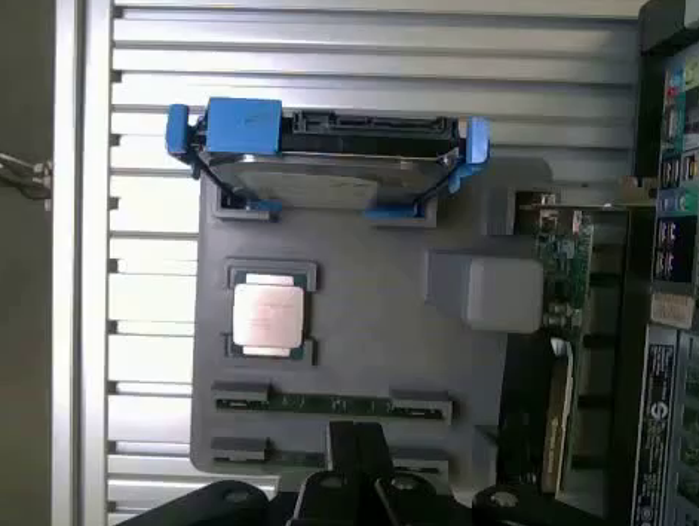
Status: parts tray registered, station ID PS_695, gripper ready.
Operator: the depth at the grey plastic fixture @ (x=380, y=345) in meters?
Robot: It's roughly 0.366 meters from the lens.
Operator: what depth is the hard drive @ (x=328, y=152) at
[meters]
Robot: The hard drive @ (x=328, y=152) sits about 0.215 meters away.
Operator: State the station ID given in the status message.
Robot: PS_695
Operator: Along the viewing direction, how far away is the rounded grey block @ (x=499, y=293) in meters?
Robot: Close to 0.231 meters.
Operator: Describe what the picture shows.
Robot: A black gripper reaches over a grey tray holding computer parts, including a processor, memory sticks and a hard drive in a caddy, on a ribbed metal surface.
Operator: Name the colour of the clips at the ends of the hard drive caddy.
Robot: The clips are blue.
